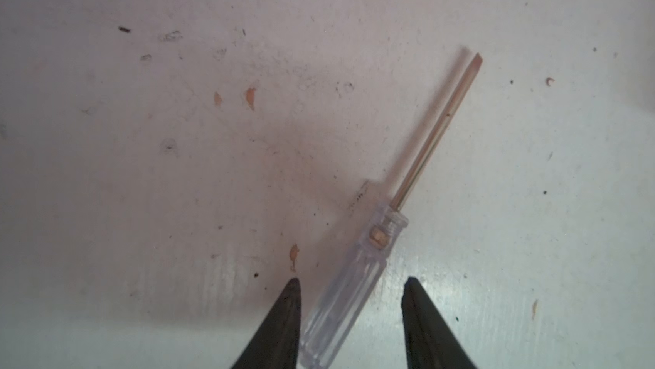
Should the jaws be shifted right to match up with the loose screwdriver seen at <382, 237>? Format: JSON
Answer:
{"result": true}
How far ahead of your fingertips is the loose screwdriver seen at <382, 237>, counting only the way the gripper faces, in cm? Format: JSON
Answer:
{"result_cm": 2.5}
